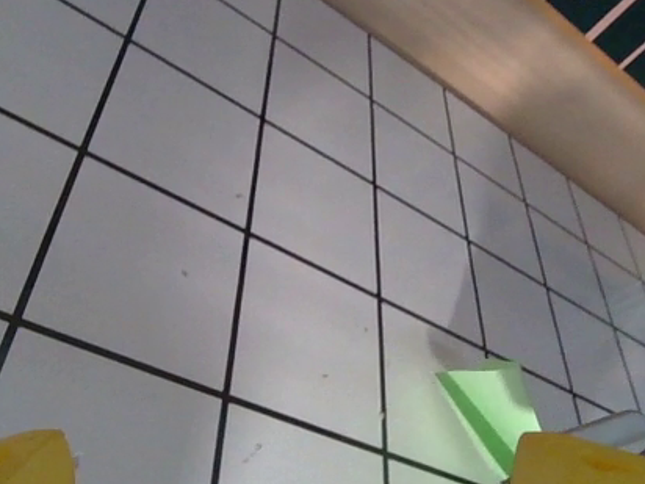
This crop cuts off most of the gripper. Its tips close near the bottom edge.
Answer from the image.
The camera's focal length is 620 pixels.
What's the depth of the green paper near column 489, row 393 in this frame?
The depth is 14.5 in.
How far does the green paper sit to either side of the jaws?
4.8 in right, approximately.
